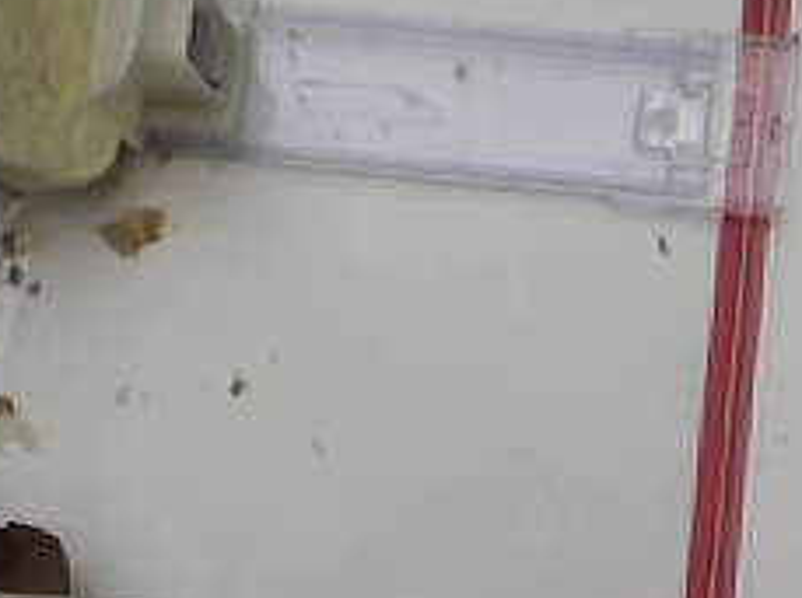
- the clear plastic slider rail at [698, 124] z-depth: 14.2 in
